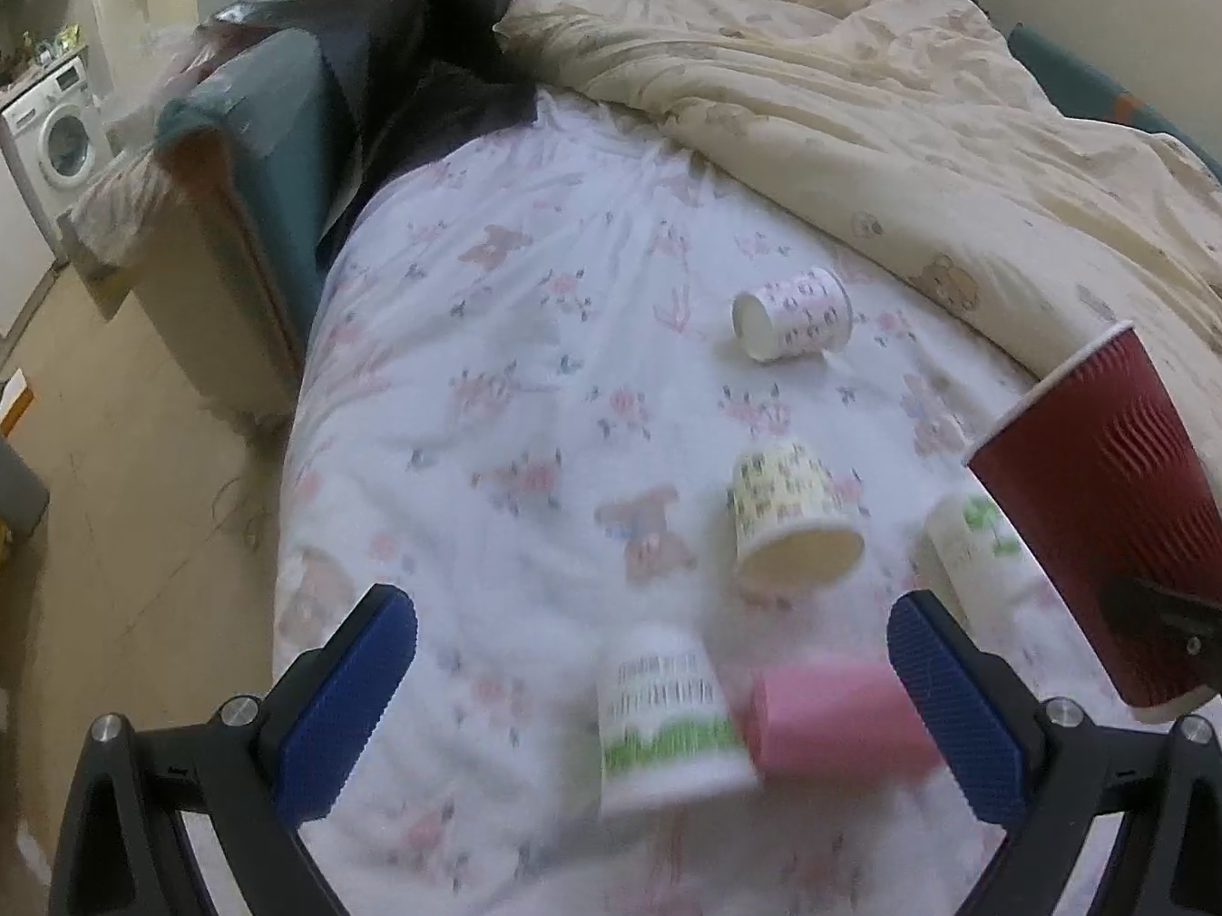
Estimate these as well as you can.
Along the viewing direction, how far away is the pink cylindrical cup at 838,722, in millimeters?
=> 213 millimeters.
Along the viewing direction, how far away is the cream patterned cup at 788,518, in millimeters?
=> 260 millimeters.
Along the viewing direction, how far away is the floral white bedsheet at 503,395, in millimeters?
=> 358 millimeters.
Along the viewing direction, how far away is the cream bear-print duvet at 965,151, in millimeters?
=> 569 millimeters.
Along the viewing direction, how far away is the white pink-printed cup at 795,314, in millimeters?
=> 374 millimeters.
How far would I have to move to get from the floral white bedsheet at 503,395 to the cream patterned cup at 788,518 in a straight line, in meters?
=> 0.201 meters.
